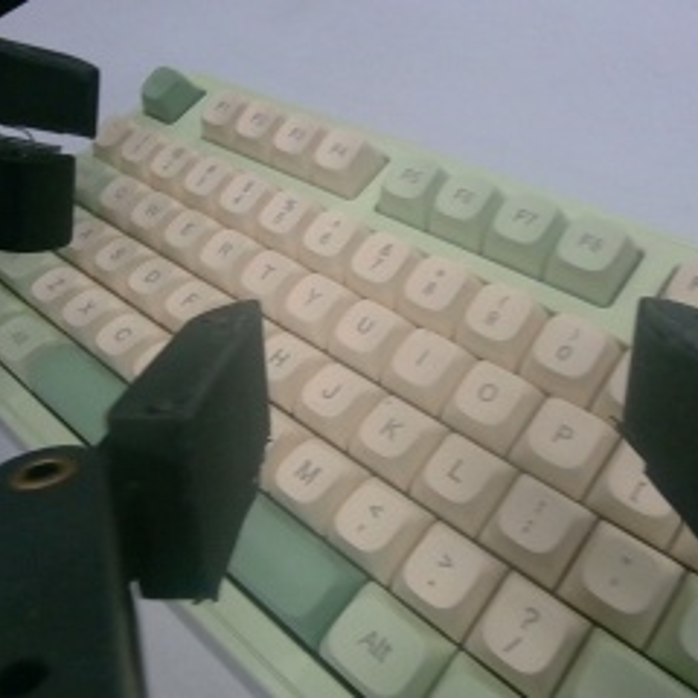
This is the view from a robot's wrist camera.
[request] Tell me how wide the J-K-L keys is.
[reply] That'd be about 17 millimeters.
